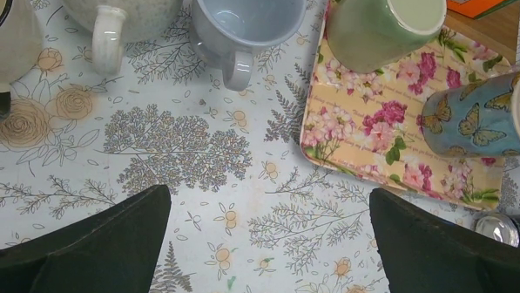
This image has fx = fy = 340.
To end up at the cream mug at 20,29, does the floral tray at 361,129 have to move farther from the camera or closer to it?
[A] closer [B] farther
A

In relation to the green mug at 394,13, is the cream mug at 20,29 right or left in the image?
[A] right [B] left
B

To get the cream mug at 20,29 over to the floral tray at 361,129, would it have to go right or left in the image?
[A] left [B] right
B

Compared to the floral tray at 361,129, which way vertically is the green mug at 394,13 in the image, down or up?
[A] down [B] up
B

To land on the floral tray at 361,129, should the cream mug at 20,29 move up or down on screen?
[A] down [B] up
A

